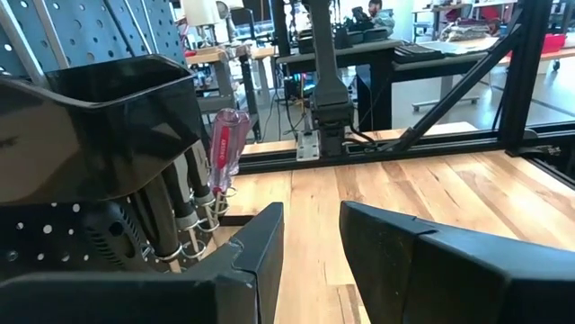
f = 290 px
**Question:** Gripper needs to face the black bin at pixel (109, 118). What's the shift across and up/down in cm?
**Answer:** Left 7.9 cm, then up 3.4 cm

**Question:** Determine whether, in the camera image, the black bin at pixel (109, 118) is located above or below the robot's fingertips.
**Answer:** Above

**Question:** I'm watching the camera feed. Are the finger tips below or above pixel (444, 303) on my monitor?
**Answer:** Above

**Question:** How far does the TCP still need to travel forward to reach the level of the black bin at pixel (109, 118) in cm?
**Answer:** 1.2 cm

